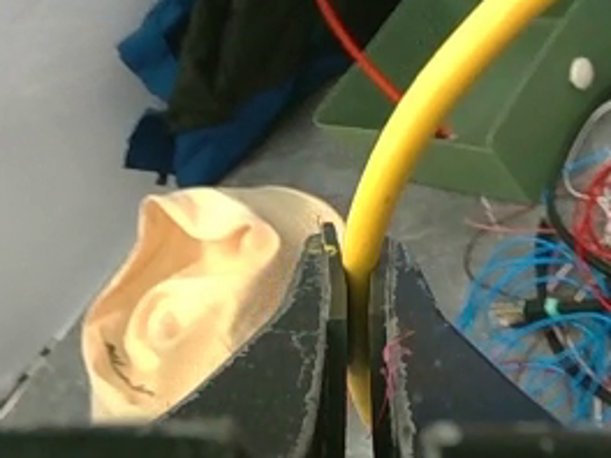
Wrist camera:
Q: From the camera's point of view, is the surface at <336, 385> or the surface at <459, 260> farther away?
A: The surface at <459, 260>.
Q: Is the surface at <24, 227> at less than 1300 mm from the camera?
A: Yes.
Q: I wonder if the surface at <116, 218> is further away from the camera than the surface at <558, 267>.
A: Yes.
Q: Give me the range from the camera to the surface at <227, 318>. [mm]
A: 598 mm.
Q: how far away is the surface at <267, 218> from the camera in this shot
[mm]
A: 686 mm.
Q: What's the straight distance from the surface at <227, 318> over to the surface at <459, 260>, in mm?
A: 157 mm.
